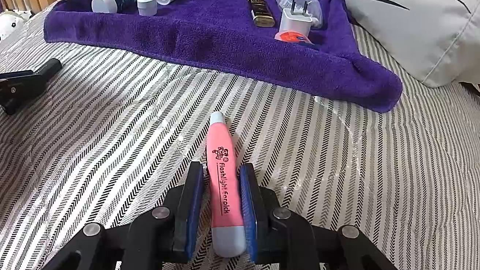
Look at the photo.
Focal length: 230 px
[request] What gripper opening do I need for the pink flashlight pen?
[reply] About 1.5 cm.
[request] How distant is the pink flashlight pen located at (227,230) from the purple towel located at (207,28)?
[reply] Straight line: 13.5 cm.
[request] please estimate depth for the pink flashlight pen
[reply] Maybe 9.8 cm.
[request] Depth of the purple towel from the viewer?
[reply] Roughly 16.0 cm.
